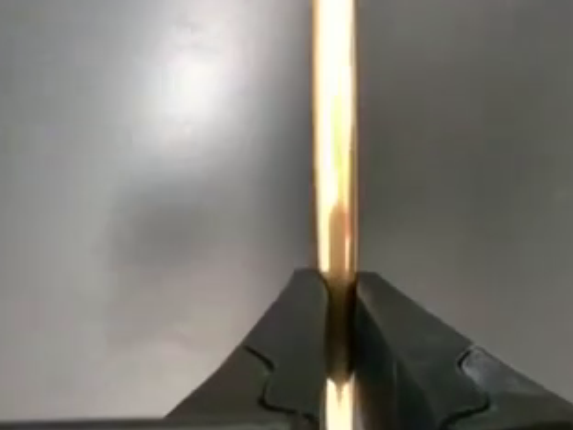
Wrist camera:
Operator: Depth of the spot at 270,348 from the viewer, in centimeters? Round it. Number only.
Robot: 7
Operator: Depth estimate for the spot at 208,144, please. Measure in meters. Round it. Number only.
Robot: 0.17
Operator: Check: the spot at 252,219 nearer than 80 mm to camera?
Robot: no
